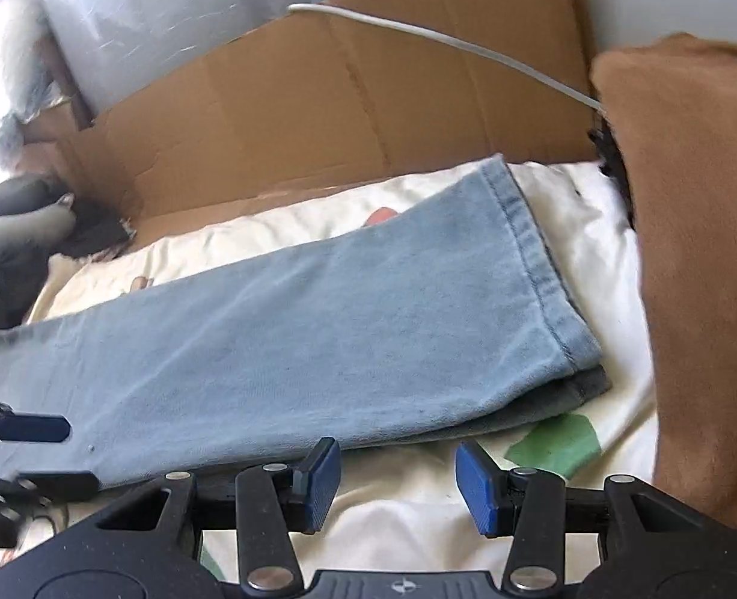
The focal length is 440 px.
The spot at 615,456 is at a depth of 173 mm.
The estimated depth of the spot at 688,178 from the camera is 144 mm.
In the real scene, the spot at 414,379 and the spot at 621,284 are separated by 142 mm, point to point.
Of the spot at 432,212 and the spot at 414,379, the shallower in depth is the spot at 414,379.
